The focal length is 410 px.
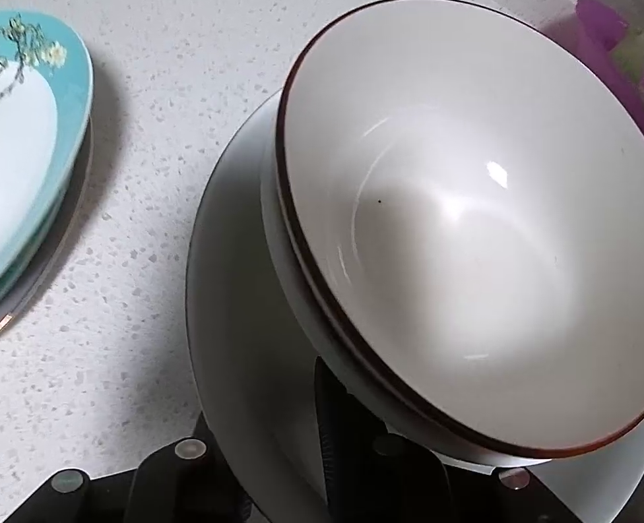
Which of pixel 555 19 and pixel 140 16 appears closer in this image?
pixel 140 16

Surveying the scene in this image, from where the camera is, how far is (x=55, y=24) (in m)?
0.15

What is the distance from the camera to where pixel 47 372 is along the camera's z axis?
12.2 cm

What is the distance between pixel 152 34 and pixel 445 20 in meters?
0.17

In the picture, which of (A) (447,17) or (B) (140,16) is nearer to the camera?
(A) (447,17)

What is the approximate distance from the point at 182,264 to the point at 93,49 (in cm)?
14.2

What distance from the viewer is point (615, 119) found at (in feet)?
0.37

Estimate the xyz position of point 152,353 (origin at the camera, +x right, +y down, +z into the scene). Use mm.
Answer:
(-61, 34, 137)

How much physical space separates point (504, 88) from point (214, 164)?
0.12 m

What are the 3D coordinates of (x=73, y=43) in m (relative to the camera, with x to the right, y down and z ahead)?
(-0.116, -0.106, 0.149)

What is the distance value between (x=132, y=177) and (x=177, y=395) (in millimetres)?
93

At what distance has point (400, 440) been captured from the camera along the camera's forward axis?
0.08 meters

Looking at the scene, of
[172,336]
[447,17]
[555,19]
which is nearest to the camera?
[447,17]

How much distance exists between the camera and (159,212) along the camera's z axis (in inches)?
6.21

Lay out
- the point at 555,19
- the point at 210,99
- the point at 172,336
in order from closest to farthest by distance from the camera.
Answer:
1. the point at 172,336
2. the point at 210,99
3. the point at 555,19

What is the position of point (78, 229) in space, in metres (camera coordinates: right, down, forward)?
(-0.099, -0.014, 0.146)

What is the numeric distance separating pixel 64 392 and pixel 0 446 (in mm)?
36

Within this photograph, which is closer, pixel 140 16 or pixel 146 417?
pixel 146 417

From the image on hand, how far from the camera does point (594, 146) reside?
120mm

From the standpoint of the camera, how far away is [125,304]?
14.1cm

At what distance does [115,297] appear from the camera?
141 millimetres

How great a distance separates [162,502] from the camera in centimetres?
6.0

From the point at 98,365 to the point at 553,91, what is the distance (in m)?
0.19
